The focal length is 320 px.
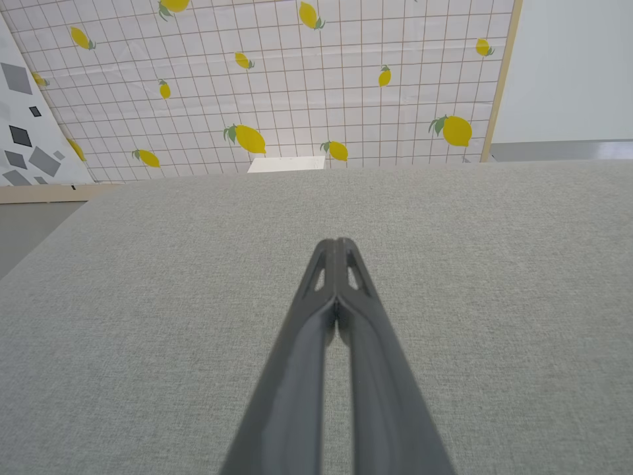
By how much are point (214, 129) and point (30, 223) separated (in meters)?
0.812

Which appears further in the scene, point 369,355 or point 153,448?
point 153,448

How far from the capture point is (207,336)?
24.9 centimetres

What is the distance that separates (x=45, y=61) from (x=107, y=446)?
1090 millimetres

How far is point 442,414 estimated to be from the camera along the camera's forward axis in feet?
0.630

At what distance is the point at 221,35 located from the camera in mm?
773

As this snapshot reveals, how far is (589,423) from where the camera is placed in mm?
179

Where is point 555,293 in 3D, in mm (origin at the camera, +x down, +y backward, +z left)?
(43, -243, -185)

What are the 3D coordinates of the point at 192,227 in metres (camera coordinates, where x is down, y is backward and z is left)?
(-0.011, -0.361, 0.138)

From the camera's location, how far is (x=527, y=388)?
7.74 inches

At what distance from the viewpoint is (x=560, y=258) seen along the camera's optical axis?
0.882 ft

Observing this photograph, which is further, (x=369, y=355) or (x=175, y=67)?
(x=175, y=67)

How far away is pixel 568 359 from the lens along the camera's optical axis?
205 millimetres

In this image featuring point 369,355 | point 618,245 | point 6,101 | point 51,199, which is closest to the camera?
point 369,355

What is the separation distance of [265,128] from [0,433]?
84.8 cm

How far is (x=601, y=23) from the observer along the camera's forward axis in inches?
31.83

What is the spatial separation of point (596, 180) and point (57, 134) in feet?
4.428

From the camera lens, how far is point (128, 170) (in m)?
1.068

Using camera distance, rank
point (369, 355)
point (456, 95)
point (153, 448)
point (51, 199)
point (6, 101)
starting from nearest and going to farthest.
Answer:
point (369, 355) < point (153, 448) < point (456, 95) < point (6, 101) < point (51, 199)

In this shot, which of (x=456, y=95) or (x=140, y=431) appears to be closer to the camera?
(x=140, y=431)

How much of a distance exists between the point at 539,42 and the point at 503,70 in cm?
22.6

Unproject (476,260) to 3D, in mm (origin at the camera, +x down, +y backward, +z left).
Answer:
(20, -276, -139)

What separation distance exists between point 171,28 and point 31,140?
66.7 cm
